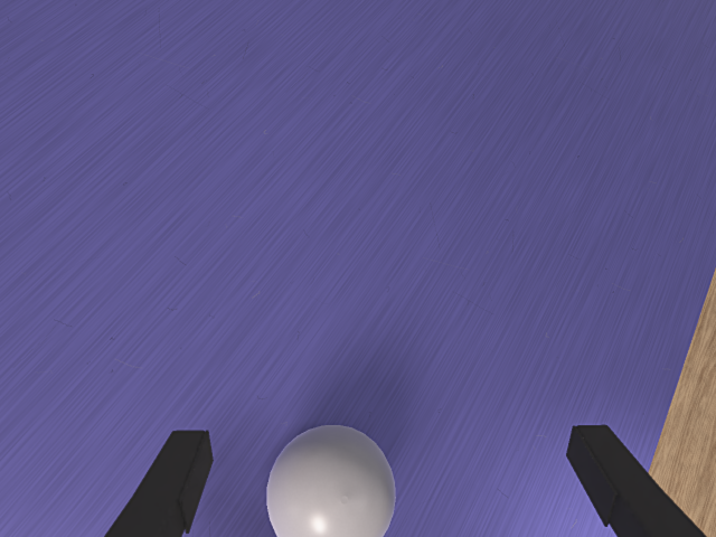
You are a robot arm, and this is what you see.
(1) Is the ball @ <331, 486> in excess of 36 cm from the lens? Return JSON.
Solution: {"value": false}
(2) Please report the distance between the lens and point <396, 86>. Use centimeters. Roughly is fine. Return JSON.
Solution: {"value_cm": 33}
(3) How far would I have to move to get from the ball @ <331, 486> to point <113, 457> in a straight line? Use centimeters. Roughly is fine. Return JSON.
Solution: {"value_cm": 11}
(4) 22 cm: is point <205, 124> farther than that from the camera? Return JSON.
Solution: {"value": true}
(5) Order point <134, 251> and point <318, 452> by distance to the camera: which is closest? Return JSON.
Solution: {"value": "point <318, 452>"}
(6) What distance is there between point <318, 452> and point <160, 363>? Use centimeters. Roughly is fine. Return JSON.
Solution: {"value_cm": 10}
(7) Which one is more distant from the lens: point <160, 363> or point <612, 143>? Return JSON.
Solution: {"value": "point <612, 143>"}
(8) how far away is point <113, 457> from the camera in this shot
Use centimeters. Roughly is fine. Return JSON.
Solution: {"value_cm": 22}
